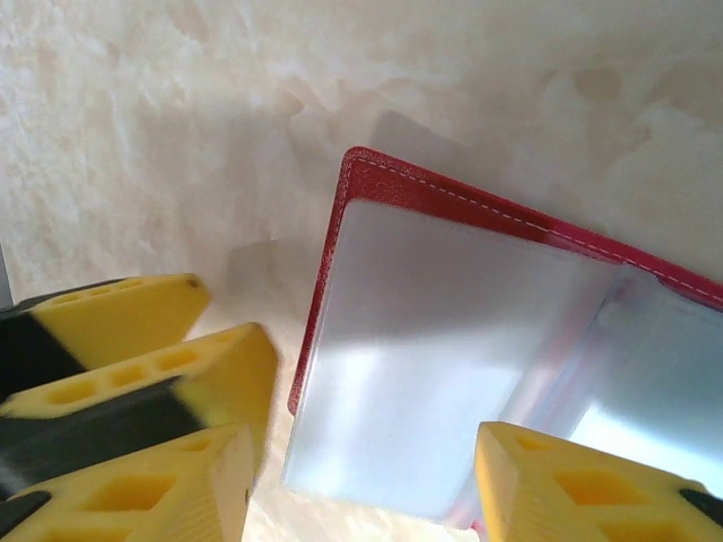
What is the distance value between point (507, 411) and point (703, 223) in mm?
63

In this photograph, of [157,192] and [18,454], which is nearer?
[18,454]

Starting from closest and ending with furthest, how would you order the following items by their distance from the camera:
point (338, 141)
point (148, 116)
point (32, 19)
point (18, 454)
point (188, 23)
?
1. point (18, 454)
2. point (338, 141)
3. point (188, 23)
4. point (148, 116)
5. point (32, 19)

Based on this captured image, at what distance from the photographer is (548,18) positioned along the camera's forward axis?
10.1 centimetres

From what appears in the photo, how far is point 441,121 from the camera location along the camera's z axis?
12.2cm

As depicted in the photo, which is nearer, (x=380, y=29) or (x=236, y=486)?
(x=236, y=486)

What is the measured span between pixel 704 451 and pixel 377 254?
0.289 feet

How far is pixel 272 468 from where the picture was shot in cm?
22.0

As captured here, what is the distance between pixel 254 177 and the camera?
6.83 inches

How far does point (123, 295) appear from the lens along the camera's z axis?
0.588 ft

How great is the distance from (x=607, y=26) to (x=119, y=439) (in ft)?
0.446

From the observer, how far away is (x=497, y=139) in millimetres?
114

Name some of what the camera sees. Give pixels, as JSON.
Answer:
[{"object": "clear sleeve", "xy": [429, 361]}]

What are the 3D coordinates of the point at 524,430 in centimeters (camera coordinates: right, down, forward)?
(3.1, 2.9, 8.3)

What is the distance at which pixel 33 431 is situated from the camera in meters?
0.087

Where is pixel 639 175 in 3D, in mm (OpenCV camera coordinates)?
(62, -22, 98)

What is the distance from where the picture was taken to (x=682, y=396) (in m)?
0.101

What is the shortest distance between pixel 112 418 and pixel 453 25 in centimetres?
12.3
